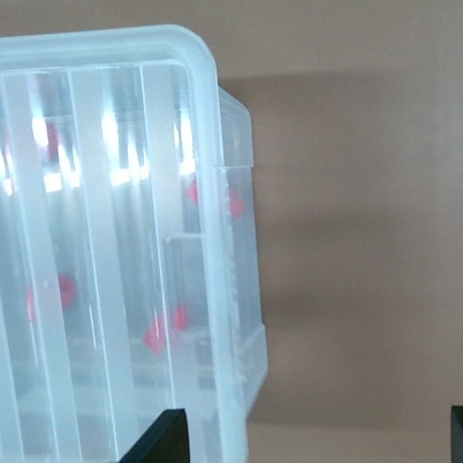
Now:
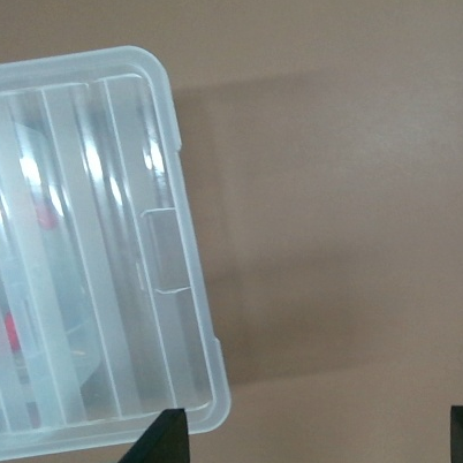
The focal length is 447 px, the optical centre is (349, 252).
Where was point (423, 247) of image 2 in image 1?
out of view
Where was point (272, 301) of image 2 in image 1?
out of view
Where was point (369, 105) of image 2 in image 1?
out of view
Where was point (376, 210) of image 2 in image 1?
out of view
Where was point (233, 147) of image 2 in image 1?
out of view
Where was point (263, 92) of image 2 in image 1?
out of view
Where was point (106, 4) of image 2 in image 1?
out of view
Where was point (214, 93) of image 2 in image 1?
[455, 75]
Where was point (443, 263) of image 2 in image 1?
out of view
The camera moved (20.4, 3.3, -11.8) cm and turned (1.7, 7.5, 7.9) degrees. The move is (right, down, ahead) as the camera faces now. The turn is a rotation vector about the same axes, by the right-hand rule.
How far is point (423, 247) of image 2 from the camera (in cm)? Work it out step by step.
Match in image 1: out of view, so can't triangulate
Estimated depth: about 62.9 cm
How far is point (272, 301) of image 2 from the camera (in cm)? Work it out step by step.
Match in image 1: out of view, so can't triangulate
Estimated depth: about 63.7 cm
